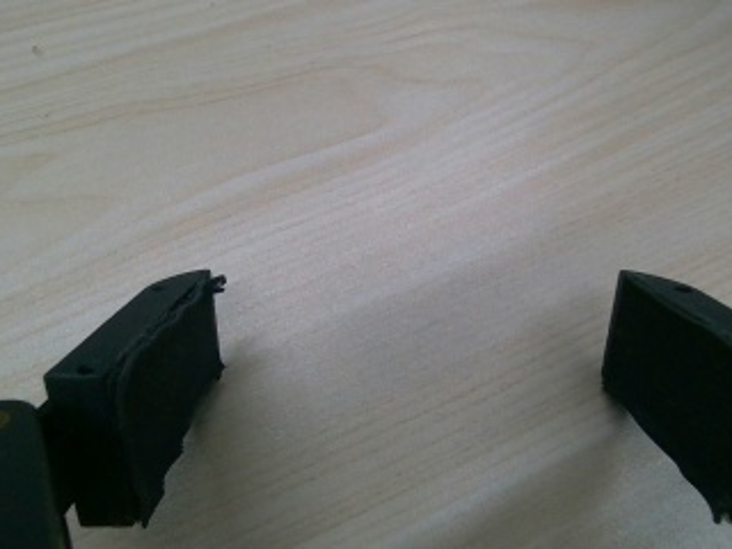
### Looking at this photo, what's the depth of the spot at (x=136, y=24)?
about 0.157 m

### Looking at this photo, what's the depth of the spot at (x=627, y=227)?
about 0.119 m

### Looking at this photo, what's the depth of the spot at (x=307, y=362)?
about 0.104 m

